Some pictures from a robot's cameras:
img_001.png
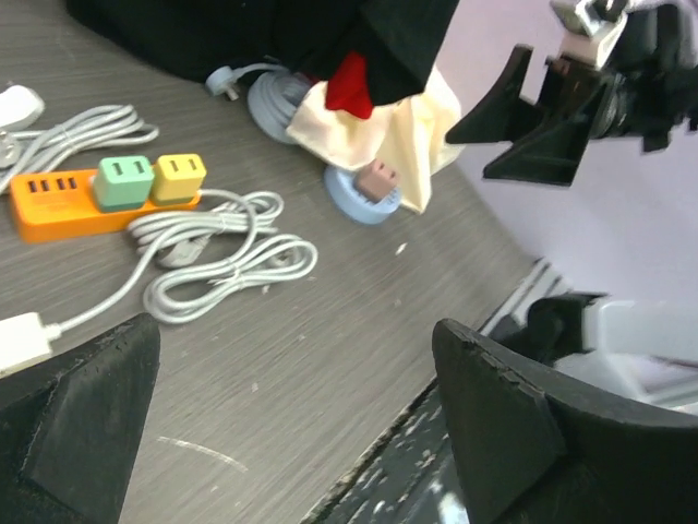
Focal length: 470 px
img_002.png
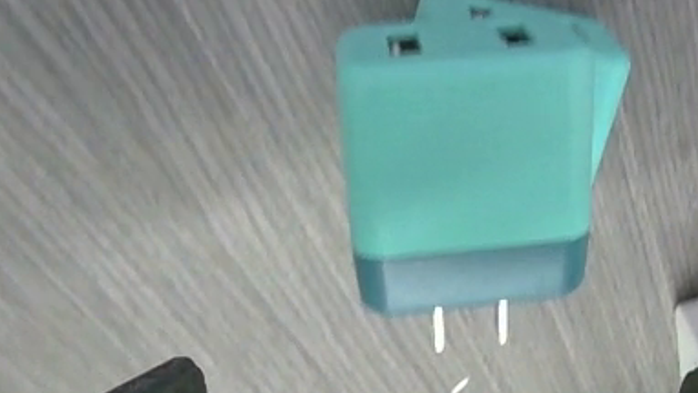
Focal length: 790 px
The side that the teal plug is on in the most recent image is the right.
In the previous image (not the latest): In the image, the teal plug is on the left.
